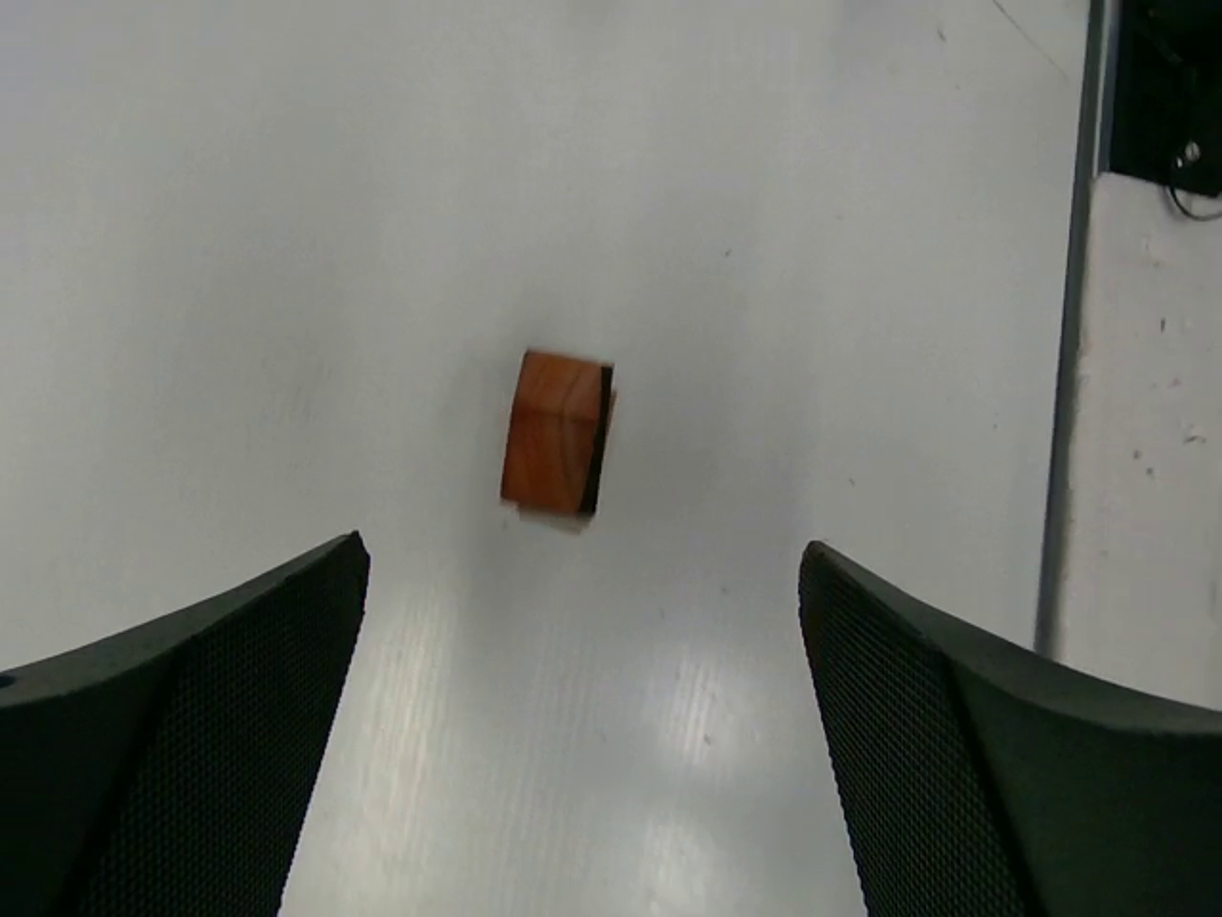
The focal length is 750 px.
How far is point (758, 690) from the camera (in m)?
0.365
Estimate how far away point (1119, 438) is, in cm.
40.3
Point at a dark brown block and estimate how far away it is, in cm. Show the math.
Pixel: (562, 400)
Opposite edges: (545, 510), (568, 357)
Size in the image = √((568 − 545)² + (510 − 357)²) = 155 px
True size ≈ 5.7 cm
Depth = focal length × true size ÷ size in the image = 750 × 5.7 ÷ 155 = 27.6 cm
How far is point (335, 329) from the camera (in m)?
0.365
